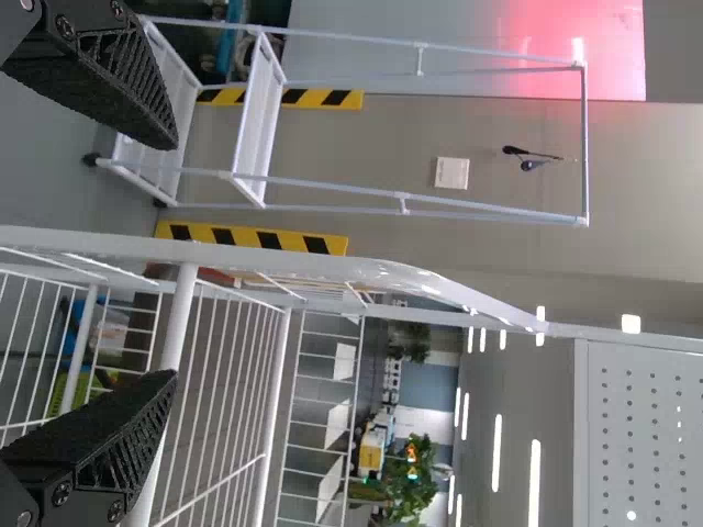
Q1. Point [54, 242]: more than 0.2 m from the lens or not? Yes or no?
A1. yes

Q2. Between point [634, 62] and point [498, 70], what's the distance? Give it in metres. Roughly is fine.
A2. That's roughly 0.6 m.

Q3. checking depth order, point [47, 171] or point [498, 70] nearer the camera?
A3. Closer: point [47, 171]

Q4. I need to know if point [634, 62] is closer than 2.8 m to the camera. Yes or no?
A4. yes

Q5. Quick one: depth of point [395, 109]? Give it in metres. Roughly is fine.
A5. Looks like 1.7 m.

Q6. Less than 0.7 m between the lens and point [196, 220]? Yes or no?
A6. no

